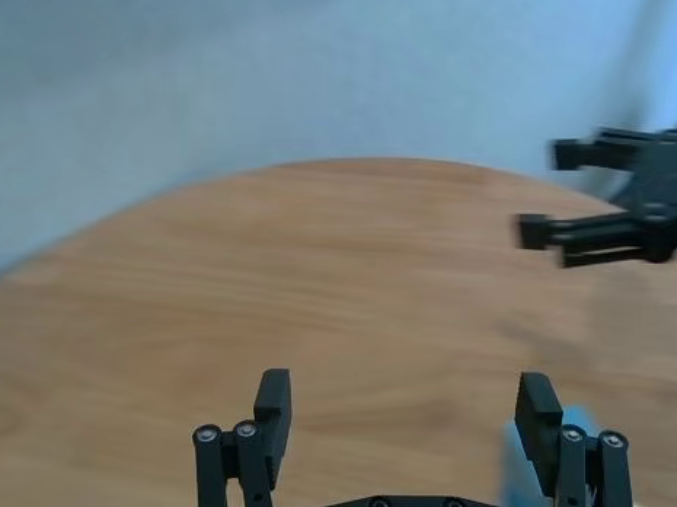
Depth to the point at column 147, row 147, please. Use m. Close to 0.501 m.
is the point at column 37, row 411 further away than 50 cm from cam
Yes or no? no
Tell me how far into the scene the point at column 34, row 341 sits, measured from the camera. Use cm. I'd say 38.6 cm.
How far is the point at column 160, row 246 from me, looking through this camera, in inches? 18.0 in.
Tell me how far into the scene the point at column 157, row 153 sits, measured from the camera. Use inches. About 20.1 in.
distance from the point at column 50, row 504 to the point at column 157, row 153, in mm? Somewhere around 304 mm.
